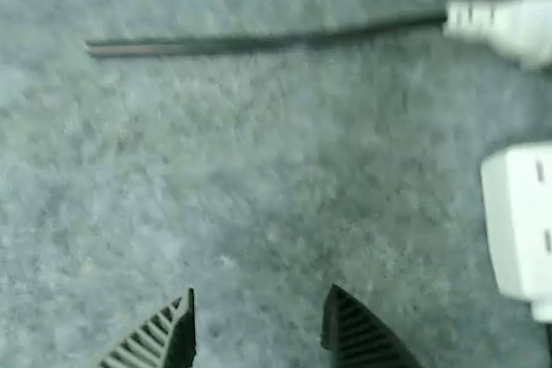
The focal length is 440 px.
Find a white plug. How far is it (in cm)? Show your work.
Location: (516, 174)
Edges: (516, 145), (516, 298)
Size in the image = 298 − 145 = 153 px
Physical size ≈ 4.2 cm
Distance from the camera = focal length × physical size / size in the image = 440 × 4.2 / 153 = 12.1 cm
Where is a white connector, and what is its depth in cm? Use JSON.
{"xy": [515, 25], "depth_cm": 11.6}
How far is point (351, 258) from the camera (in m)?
0.128
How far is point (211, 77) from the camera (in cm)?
12.4
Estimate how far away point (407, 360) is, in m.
0.089
